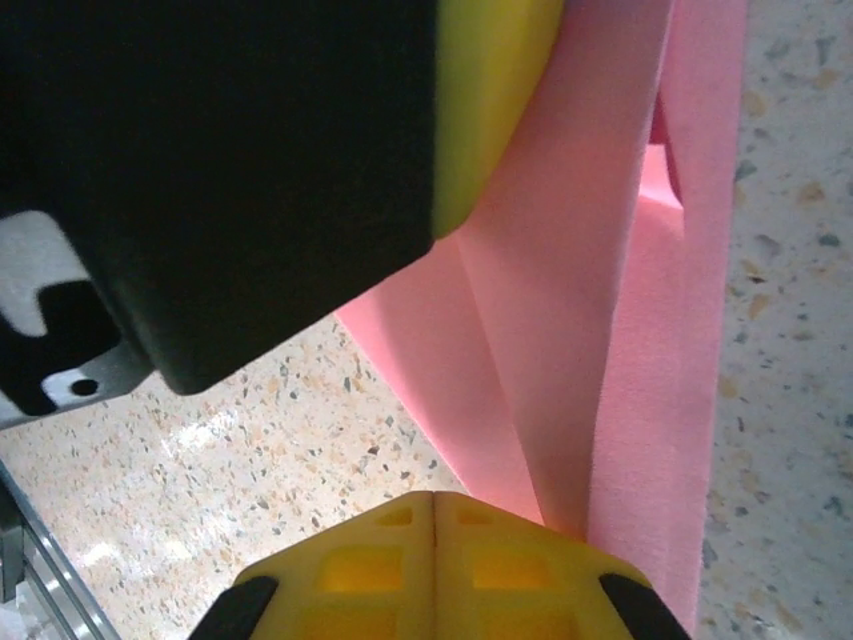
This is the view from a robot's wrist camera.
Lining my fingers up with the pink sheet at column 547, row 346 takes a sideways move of 17 mm to the right.
